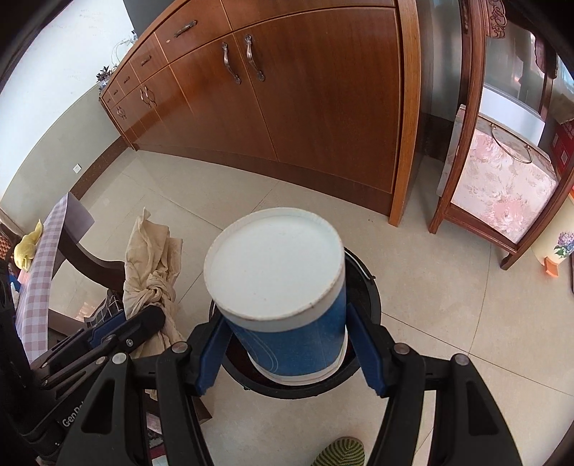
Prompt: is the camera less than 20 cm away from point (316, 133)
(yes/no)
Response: no

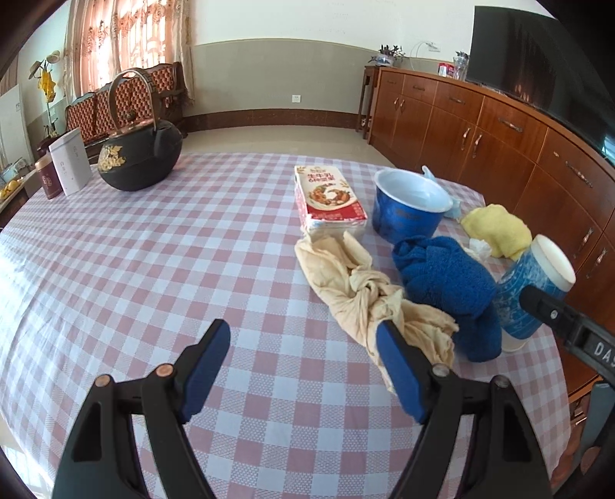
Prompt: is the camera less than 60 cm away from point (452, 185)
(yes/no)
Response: yes

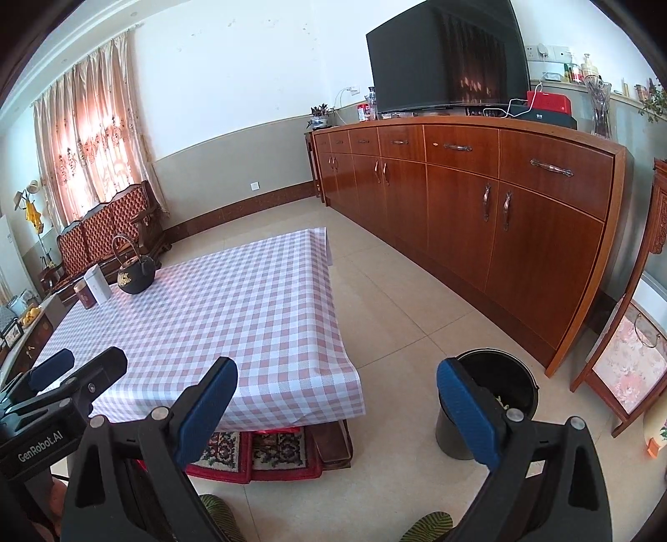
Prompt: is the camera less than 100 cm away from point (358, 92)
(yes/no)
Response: no

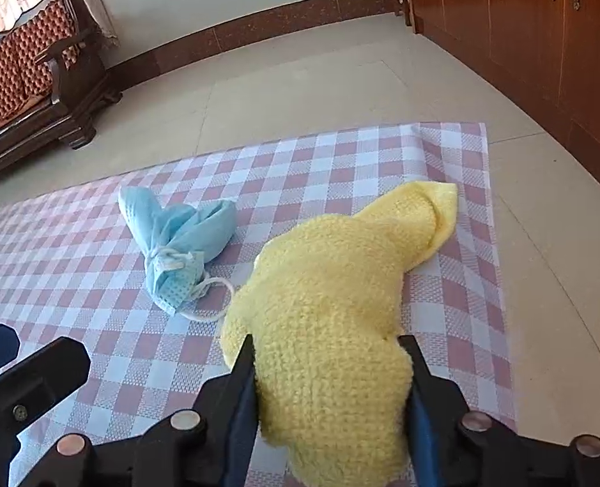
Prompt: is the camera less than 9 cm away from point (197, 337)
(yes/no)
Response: no

